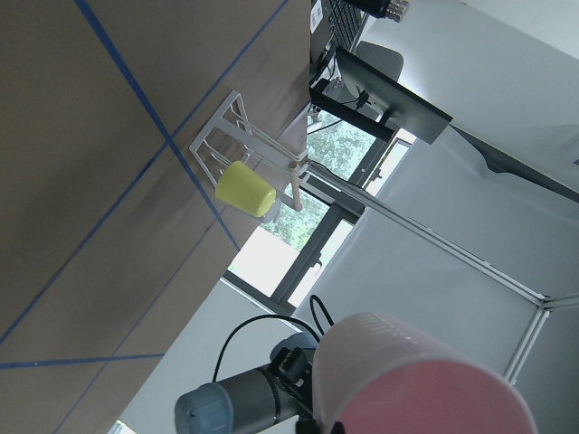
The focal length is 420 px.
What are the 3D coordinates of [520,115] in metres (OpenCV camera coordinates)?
(1.365, -0.618, 2.486)

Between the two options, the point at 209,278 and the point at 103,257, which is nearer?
the point at 103,257

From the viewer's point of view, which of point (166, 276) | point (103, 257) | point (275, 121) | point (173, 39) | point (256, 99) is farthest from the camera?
point (275, 121)

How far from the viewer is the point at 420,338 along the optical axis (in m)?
0.20

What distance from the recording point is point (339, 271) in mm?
2635

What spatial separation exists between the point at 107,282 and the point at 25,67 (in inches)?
16.84

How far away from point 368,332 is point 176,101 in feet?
1.63

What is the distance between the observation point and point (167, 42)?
513 millimetres

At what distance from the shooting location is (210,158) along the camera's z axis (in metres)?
0.80

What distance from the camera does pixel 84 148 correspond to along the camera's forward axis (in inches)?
19.25

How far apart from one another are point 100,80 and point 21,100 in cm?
9.2

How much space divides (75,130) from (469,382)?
0.45 m

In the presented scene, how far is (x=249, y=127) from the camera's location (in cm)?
86.0

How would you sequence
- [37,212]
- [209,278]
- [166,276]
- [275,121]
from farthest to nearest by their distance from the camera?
[209,278] → [275,121] → [166,276] → [37,212]

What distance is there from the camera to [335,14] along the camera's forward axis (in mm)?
1179

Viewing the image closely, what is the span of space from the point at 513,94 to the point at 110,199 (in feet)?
8.02

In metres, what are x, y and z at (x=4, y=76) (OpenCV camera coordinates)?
(-0.242, -0.121, 0.354)

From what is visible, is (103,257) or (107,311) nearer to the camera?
(103,257)

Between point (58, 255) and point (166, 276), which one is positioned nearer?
point (58, 255)

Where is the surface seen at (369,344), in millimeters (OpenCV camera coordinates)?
(36, 57, 191)

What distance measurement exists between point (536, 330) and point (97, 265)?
1269mm

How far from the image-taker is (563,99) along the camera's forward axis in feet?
7.26

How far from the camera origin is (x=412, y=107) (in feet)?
3.32
